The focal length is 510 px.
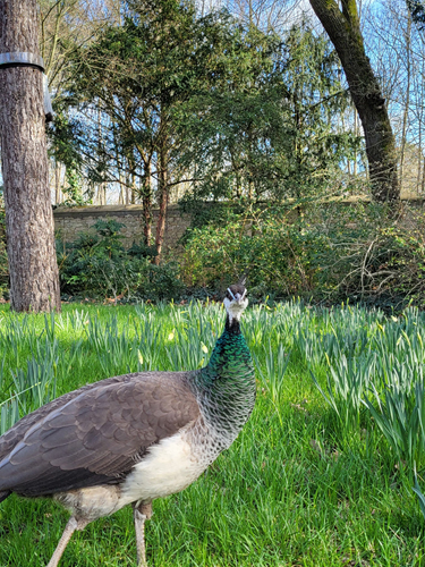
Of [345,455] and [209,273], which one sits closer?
[345,455]

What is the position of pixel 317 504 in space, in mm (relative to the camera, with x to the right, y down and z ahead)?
(413, 870, 2011)

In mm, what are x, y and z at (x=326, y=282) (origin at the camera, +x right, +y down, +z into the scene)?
(1849, 2, 8504)

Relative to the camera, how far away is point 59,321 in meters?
4.52

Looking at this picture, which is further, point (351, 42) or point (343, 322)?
point (351, 42)

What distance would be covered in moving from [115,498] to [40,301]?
4.85 m

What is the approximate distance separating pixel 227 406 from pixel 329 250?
6887 millimetres

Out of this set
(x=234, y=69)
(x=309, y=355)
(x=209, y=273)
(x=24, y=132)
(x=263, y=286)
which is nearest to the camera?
(x=309, y=355)

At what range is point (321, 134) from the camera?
1368cm

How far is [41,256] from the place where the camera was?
238 inches

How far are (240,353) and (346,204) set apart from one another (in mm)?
7837

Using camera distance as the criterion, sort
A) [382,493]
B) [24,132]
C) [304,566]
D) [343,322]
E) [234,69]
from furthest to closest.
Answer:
[234,69] → [24,132] → [343,322] → [382,493] → [304,566]

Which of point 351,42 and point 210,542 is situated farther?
point 351,42

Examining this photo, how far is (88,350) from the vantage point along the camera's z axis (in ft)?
12.6

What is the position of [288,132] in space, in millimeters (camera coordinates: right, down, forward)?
(1862, -3746, 13106)

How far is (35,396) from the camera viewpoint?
2.58 metres

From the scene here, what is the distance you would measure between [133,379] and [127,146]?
1376cm

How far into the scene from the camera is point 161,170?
14631 millimetres

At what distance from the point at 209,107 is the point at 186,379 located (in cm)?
1247

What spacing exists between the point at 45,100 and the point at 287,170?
7.59 meters

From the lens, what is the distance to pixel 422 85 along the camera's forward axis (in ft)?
49.0

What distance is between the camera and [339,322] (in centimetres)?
441

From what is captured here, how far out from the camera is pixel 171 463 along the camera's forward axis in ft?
5.17
